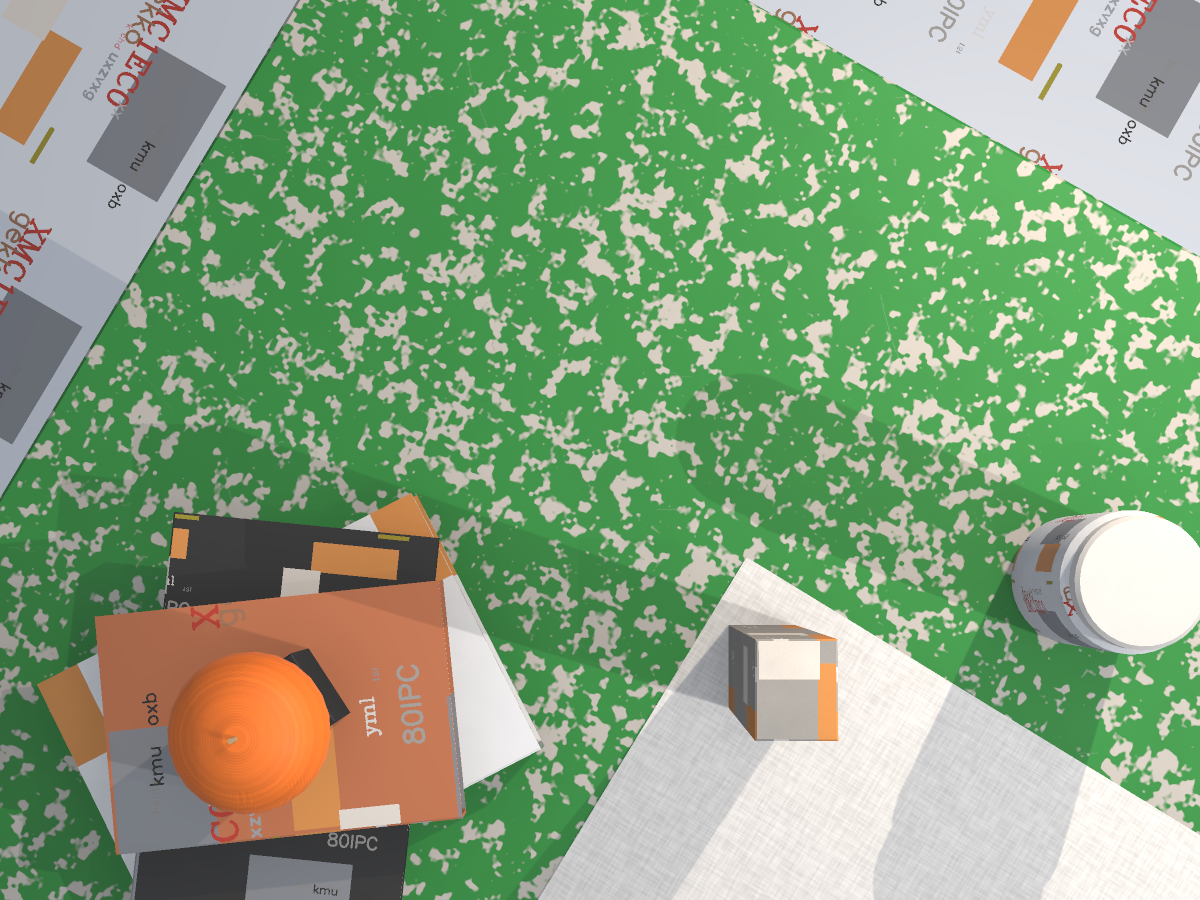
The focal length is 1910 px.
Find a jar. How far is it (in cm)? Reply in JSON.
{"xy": [1109, 581], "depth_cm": 88.6}
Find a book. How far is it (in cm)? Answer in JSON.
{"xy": [369, 745], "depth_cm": 95.3}
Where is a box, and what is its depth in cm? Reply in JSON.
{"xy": [783, 682], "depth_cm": 82.8}
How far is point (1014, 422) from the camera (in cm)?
102.7
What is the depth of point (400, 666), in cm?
95.6
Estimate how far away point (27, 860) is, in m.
1.016
